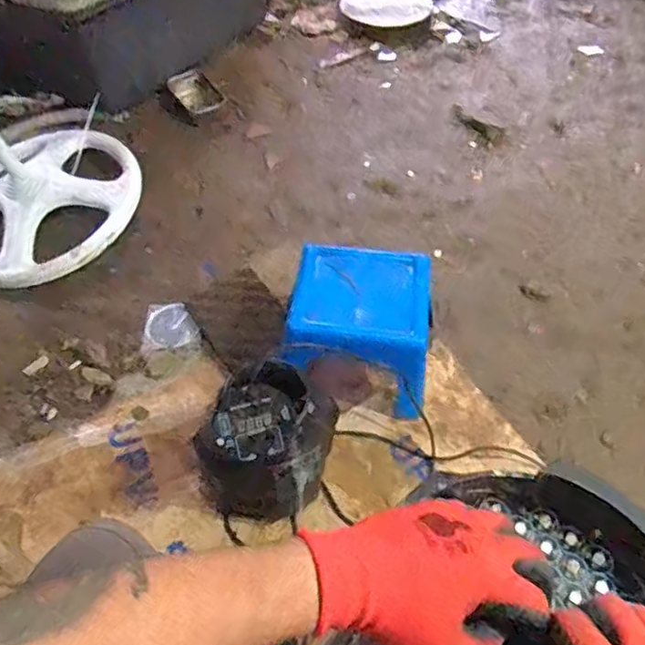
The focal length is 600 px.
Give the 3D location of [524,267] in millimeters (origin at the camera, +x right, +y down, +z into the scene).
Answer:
(456, -123, 1378)

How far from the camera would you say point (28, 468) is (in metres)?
1.009

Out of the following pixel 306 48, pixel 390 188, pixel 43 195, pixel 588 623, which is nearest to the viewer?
pixel 588 623

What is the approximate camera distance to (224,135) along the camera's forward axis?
1659mm

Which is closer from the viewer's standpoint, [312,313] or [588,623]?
[588,623]

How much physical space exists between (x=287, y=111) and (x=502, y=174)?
0.648 m

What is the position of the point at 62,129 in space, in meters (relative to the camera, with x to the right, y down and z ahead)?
(-0.664, -0.490, 1.533)

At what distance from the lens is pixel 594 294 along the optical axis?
134.2 cm

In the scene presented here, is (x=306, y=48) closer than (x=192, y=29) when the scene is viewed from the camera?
No

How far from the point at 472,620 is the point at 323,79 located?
1.775 m

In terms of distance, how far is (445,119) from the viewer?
171.6 centimetres

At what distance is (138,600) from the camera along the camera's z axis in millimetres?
307

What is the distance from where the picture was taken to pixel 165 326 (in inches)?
49.20

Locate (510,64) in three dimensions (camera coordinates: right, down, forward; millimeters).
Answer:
(560, -769, 1845)

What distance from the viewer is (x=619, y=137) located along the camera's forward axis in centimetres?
163.5

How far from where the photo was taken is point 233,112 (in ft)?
5.691

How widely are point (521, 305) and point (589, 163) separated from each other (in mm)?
524

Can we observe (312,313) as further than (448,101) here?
No

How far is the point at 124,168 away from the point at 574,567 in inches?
51.68

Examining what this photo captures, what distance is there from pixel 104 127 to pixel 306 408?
3.828 feet

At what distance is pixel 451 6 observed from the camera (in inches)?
81.66

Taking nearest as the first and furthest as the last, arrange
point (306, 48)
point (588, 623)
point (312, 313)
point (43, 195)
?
1. point (588, 623)
2. point (312, 313)
3. point (43, 195)
4. point (306, 48)

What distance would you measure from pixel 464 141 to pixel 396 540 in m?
1.470
